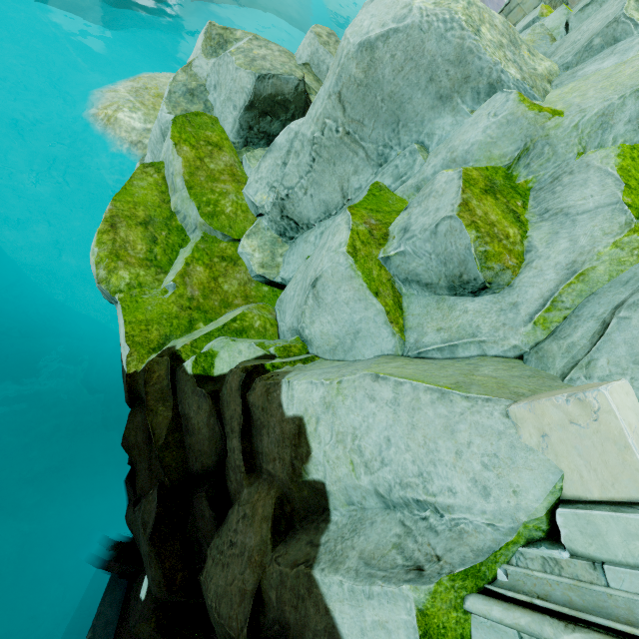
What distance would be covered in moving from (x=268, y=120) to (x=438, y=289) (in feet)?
21.9

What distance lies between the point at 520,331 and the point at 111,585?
849cm

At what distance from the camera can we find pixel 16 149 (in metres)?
8.88

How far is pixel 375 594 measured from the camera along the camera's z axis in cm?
191

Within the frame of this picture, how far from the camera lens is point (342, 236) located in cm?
408

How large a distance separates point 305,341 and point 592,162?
400cm

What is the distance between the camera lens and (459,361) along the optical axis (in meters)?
3.12

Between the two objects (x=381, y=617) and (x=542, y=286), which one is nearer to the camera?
(x=381, y=617)

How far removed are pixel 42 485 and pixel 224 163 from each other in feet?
26.3

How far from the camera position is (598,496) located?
1479 mm

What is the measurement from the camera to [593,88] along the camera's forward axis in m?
3.70

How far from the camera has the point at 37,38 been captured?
10234 millimetres

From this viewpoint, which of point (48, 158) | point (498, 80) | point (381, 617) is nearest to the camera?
point (381, 617)

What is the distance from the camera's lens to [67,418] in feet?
24.0

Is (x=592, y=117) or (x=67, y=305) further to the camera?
(x=67, y=305)

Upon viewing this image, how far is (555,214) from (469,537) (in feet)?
10.6

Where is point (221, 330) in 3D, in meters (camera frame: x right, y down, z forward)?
(-1.77, 0.21, 5.75)

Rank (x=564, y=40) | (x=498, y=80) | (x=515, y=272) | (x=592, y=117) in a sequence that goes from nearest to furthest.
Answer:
(x=515, y=272) → (x=592, y=117) → (x=498, y=80) → (x=564, y=40)

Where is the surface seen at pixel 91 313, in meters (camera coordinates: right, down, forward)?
(-5.97, -0.17, 8.36)

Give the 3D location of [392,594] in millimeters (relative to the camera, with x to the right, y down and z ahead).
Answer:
(421, 1580, 1835)

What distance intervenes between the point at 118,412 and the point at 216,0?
1171 inches

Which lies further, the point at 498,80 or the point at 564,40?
the point at 564,40

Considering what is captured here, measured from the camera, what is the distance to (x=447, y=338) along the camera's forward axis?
3473 millimetres
